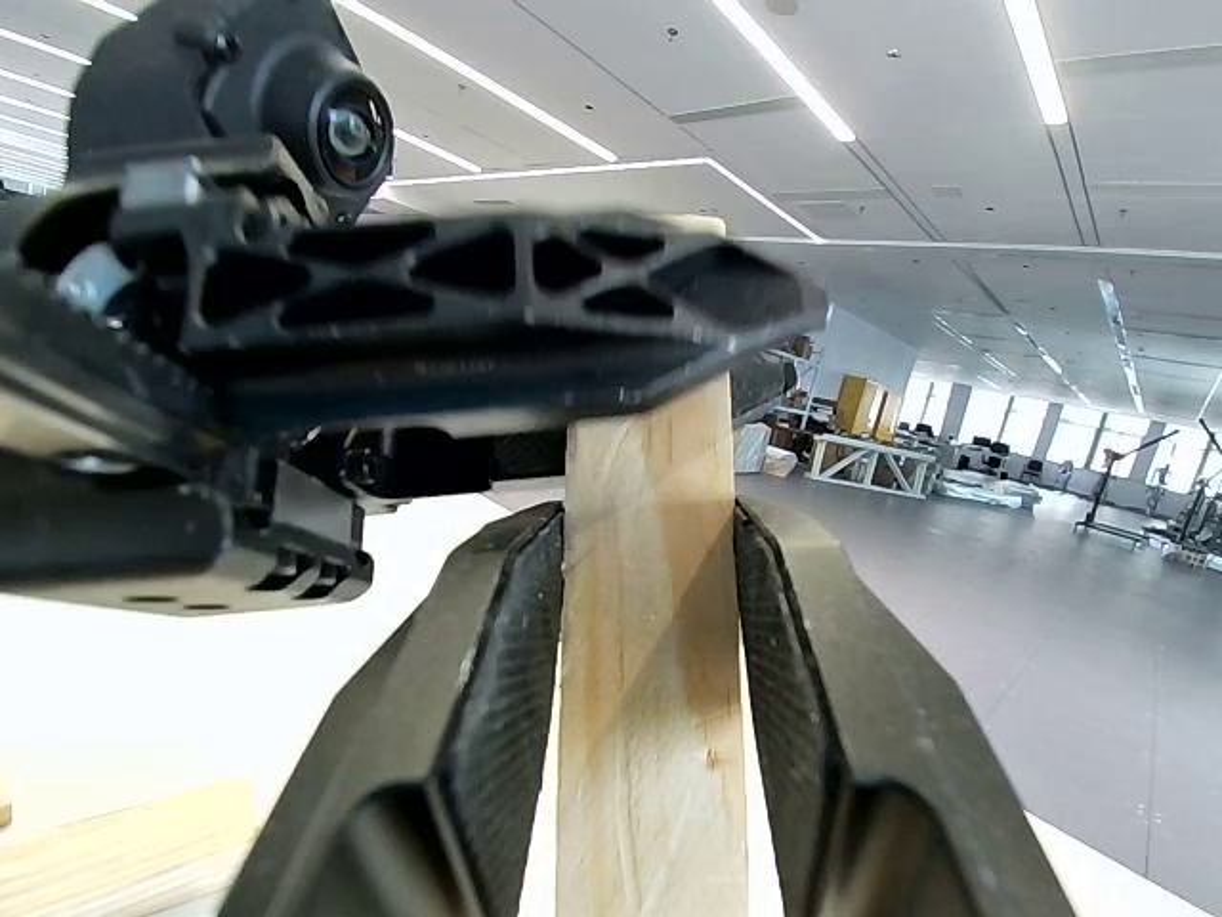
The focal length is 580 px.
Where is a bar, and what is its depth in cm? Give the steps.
Position in the image: (652, 652)
Opposite edges: (566, 646), (736, 646)
Apparent size = 736 - 566 = 170 px
Physical size ~ 2.8 cm
Distance from the camera = focal length * physical size / apparent size = 580 * 2.8 / 170 = 9.6 cm
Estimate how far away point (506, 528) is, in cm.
9.0
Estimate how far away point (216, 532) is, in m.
0.076
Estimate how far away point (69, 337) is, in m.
0.062
